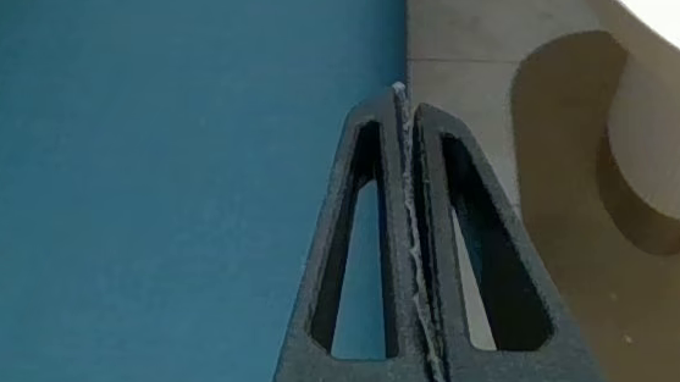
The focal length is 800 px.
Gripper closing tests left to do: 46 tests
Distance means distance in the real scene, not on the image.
How far is the spot at pixel (258,118) located from the spot at pixel (595,132)?
~0.807 meters
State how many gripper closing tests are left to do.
There are 46 tests left to do.
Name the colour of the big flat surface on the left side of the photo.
Blue
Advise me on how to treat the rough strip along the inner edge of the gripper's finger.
Gently, without peeling it
Which object has the greater depth, the blue bench located at (94,127) or the spot at pixel (611,187)?
The spot at pixel (611,187)
Measure the straight-line distance from the blue bench located at (94,127) to the spot at pixel (611,187).
~0.806 meters
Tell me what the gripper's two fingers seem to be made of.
They seem to be made of rigid plastic.
What's the length of the vector from the spot at pixel (592,53) to the spot at pixel (242,65)?
~0.924 meters
